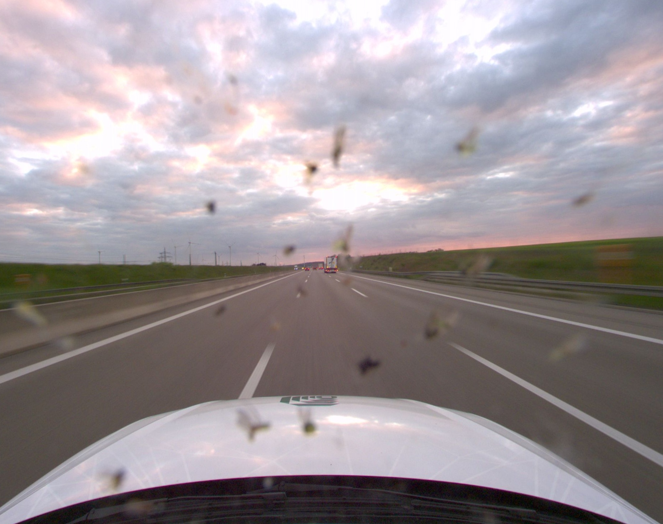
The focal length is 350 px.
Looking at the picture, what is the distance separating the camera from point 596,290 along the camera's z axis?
13.3 meters

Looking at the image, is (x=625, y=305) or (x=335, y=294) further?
(x=335, y=294)

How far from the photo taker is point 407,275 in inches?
1621

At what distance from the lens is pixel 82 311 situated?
8.16m

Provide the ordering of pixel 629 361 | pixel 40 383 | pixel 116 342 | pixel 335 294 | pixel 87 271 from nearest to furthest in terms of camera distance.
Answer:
pixel 40 383 < pixel 629 361 < pixel 116 342 < pixel 335 294 < pixel 87 271

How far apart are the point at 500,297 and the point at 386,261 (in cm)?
6405

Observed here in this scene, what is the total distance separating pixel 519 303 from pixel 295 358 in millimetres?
11076

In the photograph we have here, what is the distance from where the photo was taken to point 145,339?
731cm

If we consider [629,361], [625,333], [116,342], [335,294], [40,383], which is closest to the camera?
[40,383]

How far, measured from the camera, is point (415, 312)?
11.3 metres

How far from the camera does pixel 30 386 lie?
4.30 m

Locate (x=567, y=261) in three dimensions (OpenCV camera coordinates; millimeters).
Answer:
(13317, -14, 20972)

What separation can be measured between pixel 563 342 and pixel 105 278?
51.1 m

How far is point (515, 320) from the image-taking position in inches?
381

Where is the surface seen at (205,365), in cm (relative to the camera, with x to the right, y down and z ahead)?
(-200, 161, 532)

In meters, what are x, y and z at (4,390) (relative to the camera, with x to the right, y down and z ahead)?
(-4.22, 1.64, 4.14)

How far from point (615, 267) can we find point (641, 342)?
12.8 m

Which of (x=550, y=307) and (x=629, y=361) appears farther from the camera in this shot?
(x=550, y=307)

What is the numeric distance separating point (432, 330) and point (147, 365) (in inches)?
235

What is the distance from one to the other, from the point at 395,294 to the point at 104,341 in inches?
557

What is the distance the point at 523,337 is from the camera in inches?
292

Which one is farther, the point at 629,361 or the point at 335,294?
the point at 335,294

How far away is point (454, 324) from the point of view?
29.9 feet
